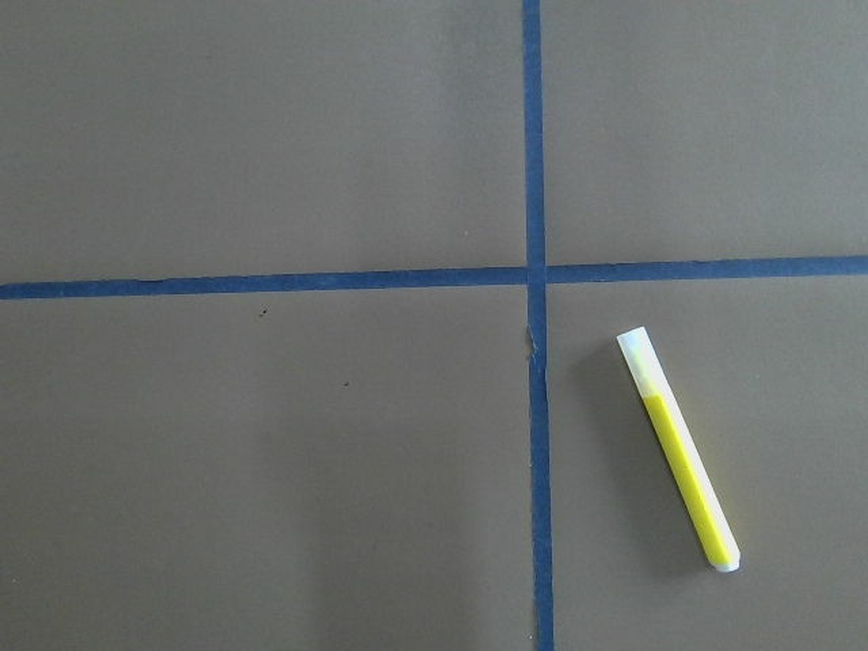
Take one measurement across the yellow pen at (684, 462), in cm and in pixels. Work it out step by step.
Actual span ≈ 13.3 cm
Edge pixels: (629, 331), (730, 571)
Apparent span = √((730 - 629)² + (571 - 331)²) = 260 px
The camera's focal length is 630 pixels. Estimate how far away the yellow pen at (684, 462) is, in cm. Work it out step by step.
Distance from the camera = focal length · actual span / apparent span = 630 · 13.3 / 260 = 32.2 cm
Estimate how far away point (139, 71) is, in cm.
38.5
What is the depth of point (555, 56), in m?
0.357
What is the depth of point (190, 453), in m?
0.368
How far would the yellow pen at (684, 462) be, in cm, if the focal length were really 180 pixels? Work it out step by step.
Distance from the camera = focal length · actual span / apparent span = 180 · 13.3 / 260 = 9.2 cm
